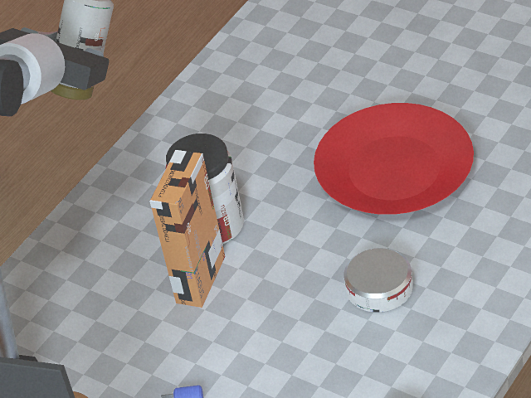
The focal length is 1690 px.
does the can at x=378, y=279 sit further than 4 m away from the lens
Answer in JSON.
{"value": false}
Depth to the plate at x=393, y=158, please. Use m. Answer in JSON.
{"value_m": 2.30}
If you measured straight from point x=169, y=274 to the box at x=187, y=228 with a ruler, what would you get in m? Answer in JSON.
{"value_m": 0.09}
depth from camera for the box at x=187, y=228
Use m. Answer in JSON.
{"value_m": 2.07}
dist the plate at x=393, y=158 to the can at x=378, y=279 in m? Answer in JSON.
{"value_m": 0.25}
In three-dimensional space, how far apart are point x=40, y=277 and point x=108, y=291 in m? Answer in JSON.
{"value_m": 0.10}
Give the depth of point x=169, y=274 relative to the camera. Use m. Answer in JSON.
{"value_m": 2.13}
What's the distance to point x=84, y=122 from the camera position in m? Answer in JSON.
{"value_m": 3.77}
